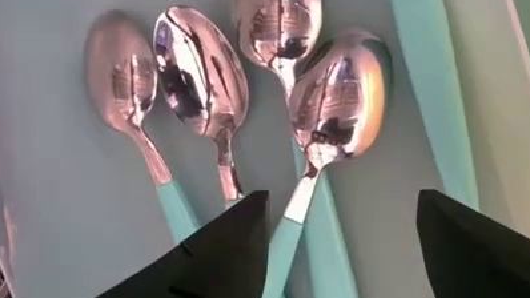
1. Lateral offset direction of the shiny silver spoon located at [119, 55] relative to the TCP: left or right? Reply in plain English.
Left.
2. Camera distance of the shiny silver spoon located at [119, 55]? Reply in plain English.
It's roughly 192 millimetres from the lens.
3. in my own camera frame should I move up or down so I'm pointing straight at the shiny silver spoon located at [119, 55]
Reply in plain English.
Move the hand up.
